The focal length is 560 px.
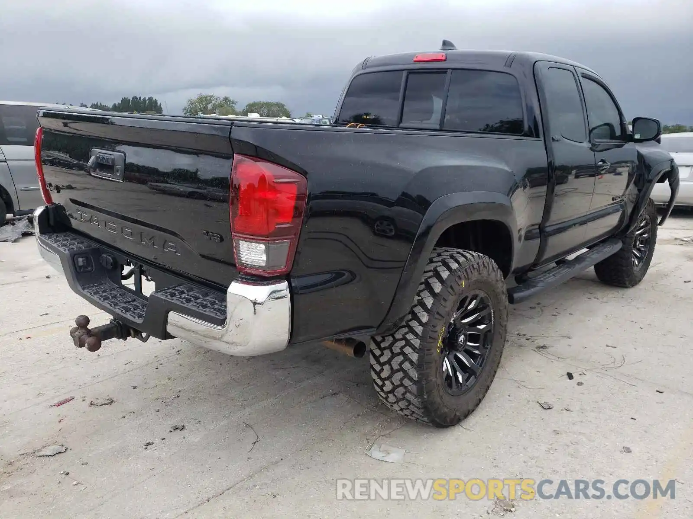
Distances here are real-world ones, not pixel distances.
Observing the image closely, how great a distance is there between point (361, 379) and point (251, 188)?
1.79 meters

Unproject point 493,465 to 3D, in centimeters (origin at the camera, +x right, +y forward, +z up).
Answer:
(68, 258, -96)

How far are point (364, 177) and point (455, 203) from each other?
54 cm

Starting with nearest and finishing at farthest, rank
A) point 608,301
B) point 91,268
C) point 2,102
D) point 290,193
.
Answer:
point 290,193 < point 91,268 < point 608,301 < point 2,102

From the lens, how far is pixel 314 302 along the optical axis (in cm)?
221

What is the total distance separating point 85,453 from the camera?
2652 millimetres

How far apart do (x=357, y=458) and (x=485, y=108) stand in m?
2.38

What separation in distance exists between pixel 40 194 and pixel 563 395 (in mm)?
7752

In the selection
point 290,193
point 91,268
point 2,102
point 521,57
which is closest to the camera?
point 290,193

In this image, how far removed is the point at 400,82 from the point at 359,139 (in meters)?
1.94

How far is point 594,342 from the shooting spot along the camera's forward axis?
161 inches

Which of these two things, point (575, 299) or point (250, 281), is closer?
point (250, 281)

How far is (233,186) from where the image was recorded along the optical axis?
2.05 m

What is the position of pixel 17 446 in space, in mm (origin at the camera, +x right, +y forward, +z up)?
(-1602, 2705, -913)

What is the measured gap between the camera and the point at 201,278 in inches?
94.4

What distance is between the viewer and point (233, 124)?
6.70 feet

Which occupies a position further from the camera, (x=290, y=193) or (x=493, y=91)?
(x=493, y=91)

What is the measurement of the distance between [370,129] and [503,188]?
3.07ft

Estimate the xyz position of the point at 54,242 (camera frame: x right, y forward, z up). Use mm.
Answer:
(-1576, 3000, 90)

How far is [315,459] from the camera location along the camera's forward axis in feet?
8.64

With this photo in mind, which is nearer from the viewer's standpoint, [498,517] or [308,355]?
[498,517]

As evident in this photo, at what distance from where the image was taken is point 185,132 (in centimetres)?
215

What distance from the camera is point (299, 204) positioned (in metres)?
2.08
